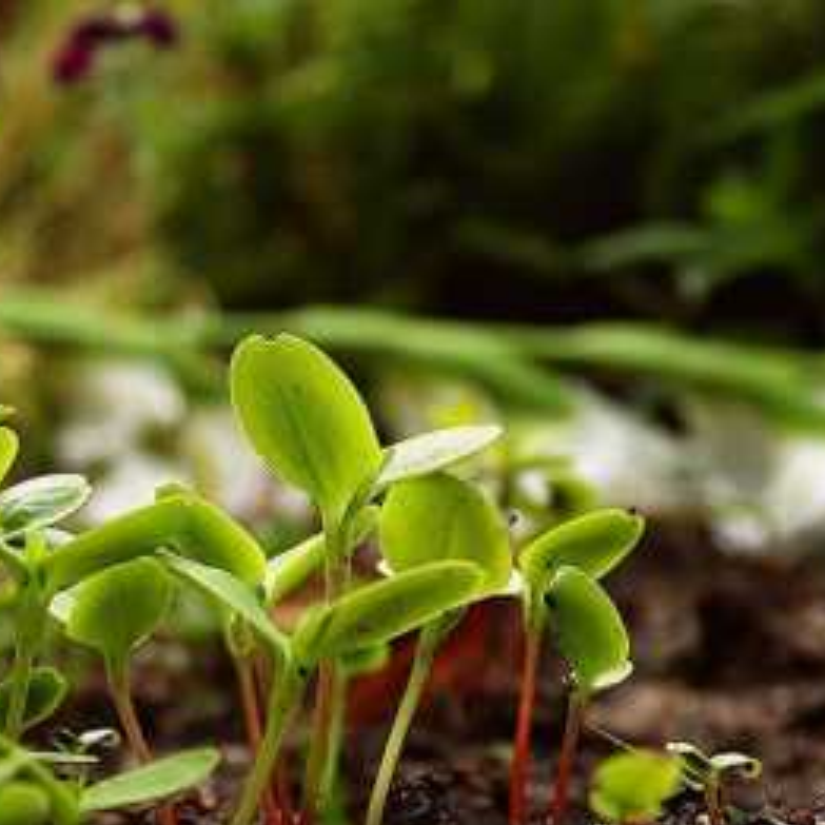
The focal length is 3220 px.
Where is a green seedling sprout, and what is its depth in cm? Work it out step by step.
Position in the image: (336, 482)
Endpoints: (317, 349), (317, 817)
Apparent span = 817 - 349 = 468 px
Actual span ≈ 4.3 cm
Distance = focal length × actual span / apparent span = 3220 × 4.3 / 468 = 29.6 cm
